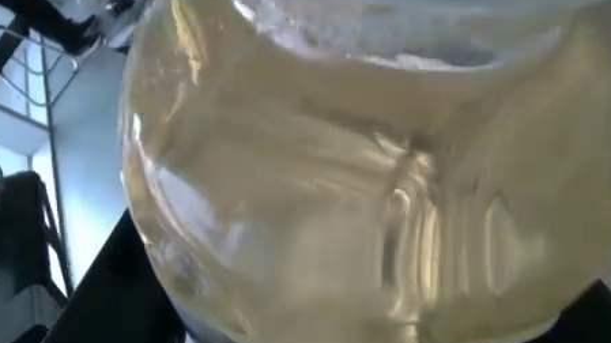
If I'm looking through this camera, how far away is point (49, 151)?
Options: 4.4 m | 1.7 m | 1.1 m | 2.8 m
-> 2.8 m
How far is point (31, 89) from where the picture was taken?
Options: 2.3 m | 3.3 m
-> 3.3 m
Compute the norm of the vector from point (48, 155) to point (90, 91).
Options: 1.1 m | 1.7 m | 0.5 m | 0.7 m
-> 0.5 m
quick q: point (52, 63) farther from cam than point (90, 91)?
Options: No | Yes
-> Yes
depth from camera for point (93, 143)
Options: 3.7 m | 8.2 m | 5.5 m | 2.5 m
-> 2.5 m
